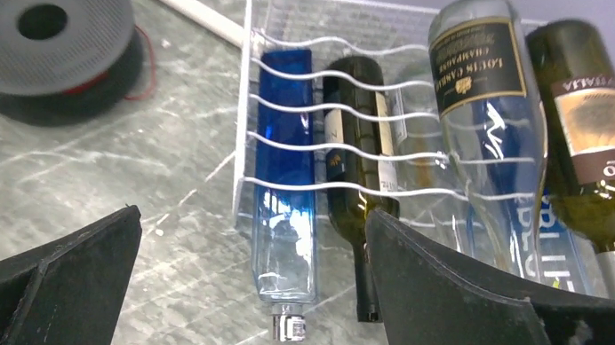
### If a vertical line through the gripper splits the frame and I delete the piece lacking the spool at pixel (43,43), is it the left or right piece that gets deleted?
right

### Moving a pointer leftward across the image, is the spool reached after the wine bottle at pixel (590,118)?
yes

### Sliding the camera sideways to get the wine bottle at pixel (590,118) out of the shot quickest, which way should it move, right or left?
left

